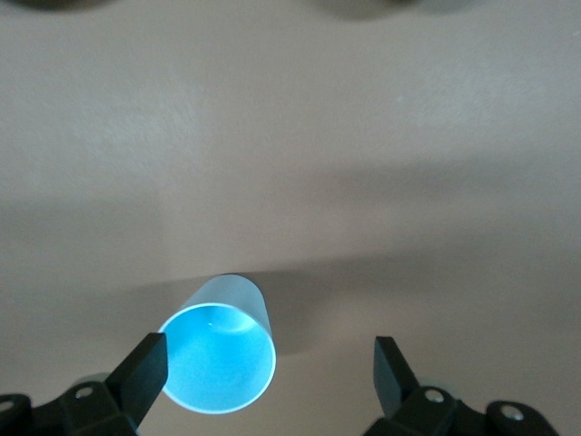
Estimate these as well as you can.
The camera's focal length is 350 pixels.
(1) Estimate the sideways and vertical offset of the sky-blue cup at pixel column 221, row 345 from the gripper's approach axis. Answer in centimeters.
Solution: Move 4.8 centimeters to the left and 4.8 centimeters down.
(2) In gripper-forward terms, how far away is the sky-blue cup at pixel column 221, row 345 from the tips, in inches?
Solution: Approximately 4.6 inches.
